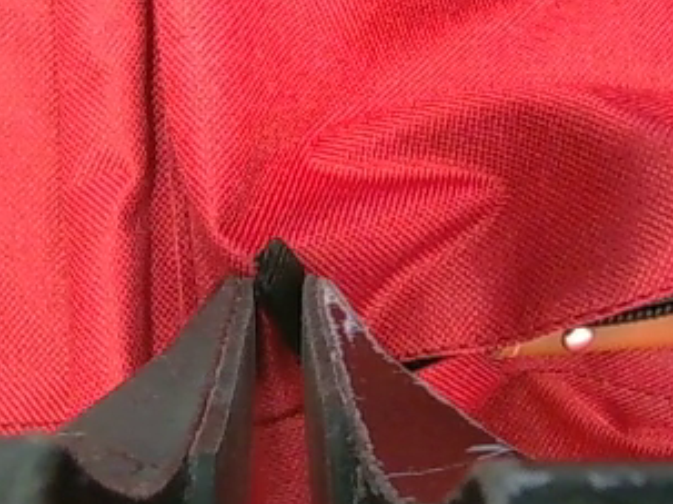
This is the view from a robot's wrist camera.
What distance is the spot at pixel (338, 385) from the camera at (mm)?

The spot at pixel (338, 385) sits about 97 millimeters away.

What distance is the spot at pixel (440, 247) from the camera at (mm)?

The spot at pixel (440, 247) sits about 169 millimeters away.

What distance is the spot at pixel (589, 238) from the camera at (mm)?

The spot at pixel (589, 238) sits about 163 millimeters away.

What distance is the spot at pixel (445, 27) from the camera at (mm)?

The spot at pixel (445, 27) sits about 185 millimeters away.

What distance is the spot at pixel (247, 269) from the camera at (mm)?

The spot at pixel (247, 269) sits about 160 millimeters away.

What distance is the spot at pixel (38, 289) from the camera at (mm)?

The spot at pixel (38, 289) sits about 166 millimeters away.

